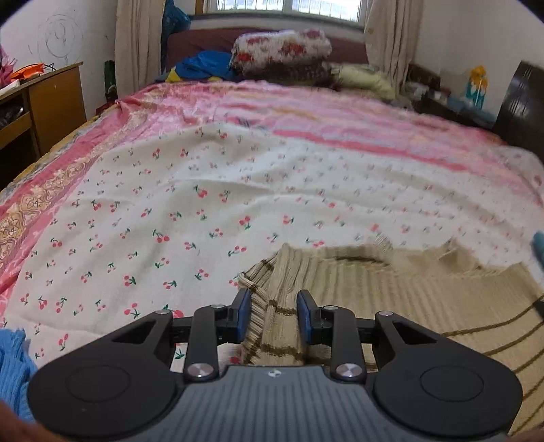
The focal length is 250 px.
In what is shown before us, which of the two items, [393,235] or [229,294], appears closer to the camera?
[229,294]

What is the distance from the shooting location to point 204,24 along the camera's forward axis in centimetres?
147.4

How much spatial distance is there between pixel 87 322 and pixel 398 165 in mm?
526

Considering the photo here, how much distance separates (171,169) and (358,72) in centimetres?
145.3

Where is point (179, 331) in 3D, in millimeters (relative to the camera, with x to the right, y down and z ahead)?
(-37, 37, 90)

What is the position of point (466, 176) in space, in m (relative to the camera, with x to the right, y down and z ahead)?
(0.462, -0.143, 0.471)

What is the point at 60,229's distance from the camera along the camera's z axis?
24.0 centimetres

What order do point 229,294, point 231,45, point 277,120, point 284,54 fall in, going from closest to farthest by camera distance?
point 229,294 → point 277,120 → point 284,54 → point 231,45

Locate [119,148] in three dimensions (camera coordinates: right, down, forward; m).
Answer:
(-0.268, -0.152, 0.362)

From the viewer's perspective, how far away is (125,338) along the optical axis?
7.3 cm

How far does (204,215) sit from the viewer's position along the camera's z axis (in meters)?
0.274

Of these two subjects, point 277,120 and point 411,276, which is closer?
point 411,276

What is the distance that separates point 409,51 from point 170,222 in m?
2.261

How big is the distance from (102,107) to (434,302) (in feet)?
7.374

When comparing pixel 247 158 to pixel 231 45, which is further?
pixel 231 45

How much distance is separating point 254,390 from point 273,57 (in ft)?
5.115

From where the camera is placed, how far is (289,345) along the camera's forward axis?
134 mm

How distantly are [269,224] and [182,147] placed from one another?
21.0 centimetres

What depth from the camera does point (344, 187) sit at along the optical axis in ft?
1.155

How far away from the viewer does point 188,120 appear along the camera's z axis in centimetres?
51.3

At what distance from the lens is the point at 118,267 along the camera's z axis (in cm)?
20.9

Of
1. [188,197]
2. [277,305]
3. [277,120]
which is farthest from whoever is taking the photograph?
[277,120]

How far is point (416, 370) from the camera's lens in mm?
55
